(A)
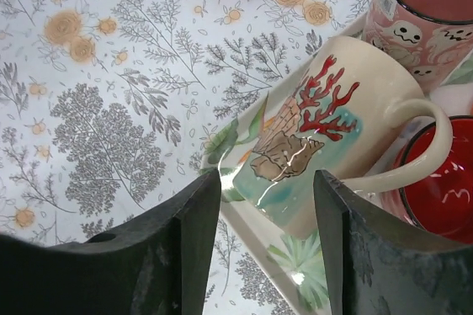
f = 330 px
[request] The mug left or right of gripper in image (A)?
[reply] right
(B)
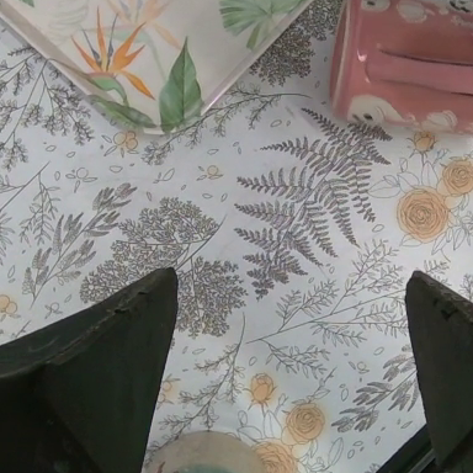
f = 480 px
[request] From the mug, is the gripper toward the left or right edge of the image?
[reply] left
